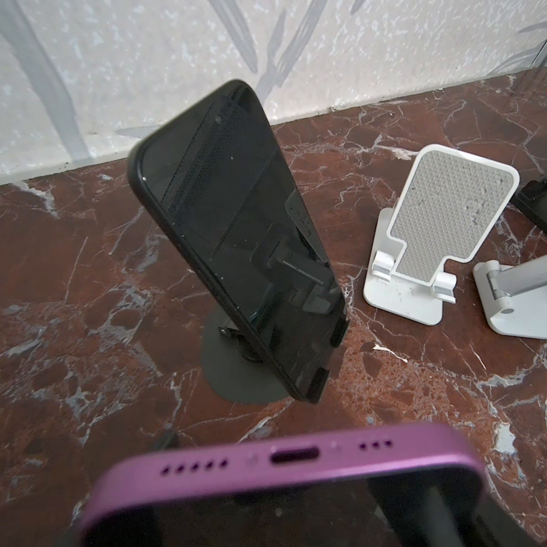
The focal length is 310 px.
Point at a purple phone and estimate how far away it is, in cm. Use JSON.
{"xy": [157, 502], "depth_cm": 4.7}
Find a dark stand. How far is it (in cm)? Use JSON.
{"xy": [242, 380], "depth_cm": 21.1}
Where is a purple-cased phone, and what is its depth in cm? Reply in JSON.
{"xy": [172, 475], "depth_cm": 4.9}
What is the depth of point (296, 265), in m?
0.163
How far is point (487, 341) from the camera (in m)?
0.250
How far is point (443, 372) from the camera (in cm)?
23.2
